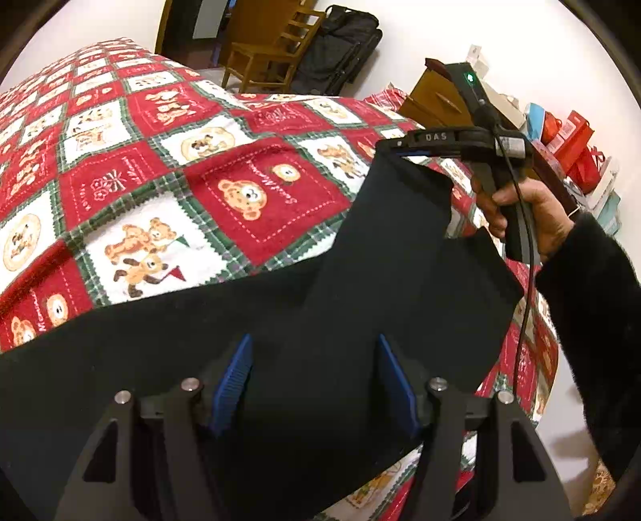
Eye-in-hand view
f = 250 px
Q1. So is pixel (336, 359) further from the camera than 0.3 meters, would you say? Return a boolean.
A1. False

